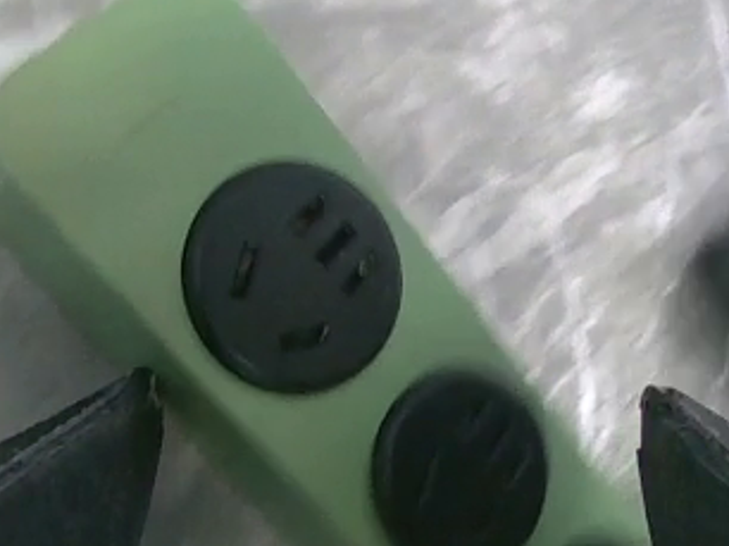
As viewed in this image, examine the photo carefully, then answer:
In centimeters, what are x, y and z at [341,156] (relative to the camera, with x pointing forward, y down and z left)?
(14.7, -1.8, 0.3)

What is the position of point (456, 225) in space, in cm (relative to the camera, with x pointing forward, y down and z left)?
(20.0, -1.0, -2.0)

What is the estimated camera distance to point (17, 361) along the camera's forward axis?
0.153 meters

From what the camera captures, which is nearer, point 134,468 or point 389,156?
point 134,468

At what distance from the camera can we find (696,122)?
243 millimetres

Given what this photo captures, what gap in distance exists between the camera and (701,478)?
11.1cm

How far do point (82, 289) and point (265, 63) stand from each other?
0.043 meters

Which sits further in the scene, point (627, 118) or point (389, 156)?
point (627, 118)

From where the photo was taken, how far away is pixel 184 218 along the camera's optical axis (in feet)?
0.440

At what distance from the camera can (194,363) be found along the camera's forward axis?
135mm

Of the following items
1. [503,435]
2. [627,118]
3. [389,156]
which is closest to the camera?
[503,435]

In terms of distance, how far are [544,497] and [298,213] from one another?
69mm

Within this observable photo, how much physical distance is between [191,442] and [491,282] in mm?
75

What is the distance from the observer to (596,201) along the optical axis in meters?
0.222

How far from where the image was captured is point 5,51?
15.7 cm

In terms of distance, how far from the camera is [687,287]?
235 millimetres

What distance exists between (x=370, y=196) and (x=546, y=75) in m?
0.089

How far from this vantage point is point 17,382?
0.502 ft

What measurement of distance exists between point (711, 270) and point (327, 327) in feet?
0.458

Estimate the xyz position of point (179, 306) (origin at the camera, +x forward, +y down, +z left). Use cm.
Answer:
(13.4, 0.5, 2.6)

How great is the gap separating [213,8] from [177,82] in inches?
0.51

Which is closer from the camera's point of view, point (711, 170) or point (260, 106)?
point (260, 106)

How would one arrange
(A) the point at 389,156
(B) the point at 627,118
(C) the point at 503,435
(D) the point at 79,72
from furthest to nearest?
(B) the point at 627,118 → (A) the point at 389,156 → (C) the point at 503,435 → (D) the point at 79,72
